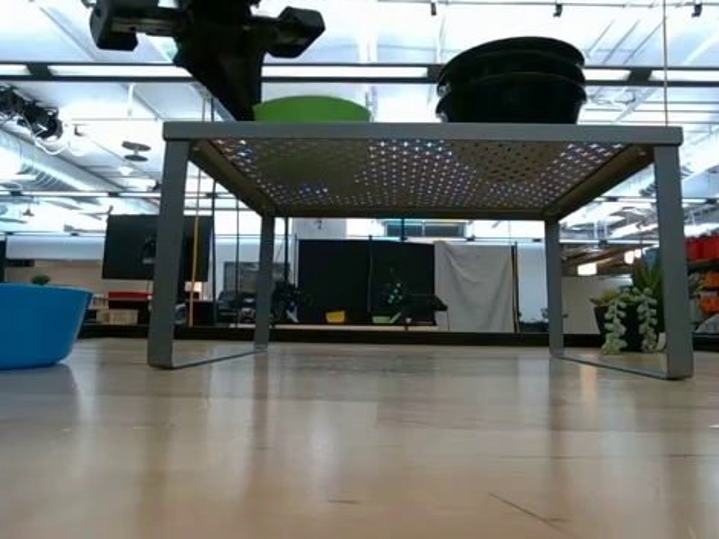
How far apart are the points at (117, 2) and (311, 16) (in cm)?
15.8
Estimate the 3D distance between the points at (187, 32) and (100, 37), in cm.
5.9
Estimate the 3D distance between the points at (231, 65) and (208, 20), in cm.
3.4
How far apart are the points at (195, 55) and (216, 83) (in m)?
0.03
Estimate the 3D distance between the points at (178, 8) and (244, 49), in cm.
5.4
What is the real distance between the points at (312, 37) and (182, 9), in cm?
12.2
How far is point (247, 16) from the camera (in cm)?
40.2
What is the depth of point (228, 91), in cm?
39.6
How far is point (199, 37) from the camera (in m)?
0.37
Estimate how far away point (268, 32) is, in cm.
39.9
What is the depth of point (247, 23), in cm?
41.5
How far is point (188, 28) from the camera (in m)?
0.37
